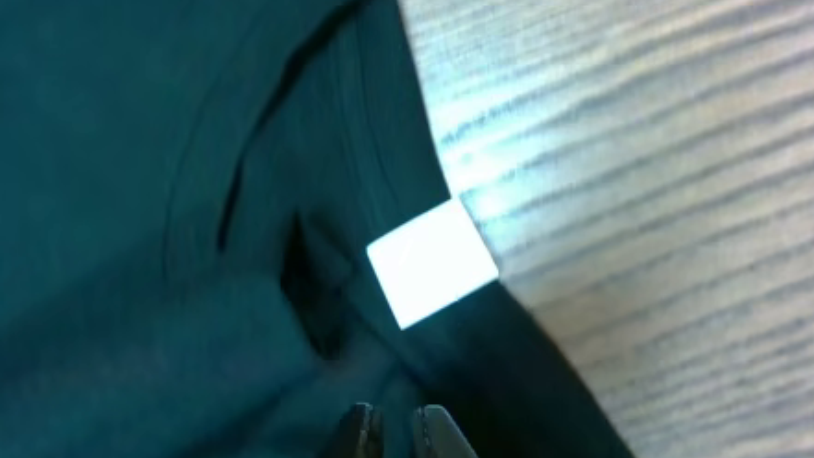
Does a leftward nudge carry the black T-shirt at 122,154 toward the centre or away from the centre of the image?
Away from the centre
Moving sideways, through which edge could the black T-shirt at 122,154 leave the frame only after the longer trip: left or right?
Right
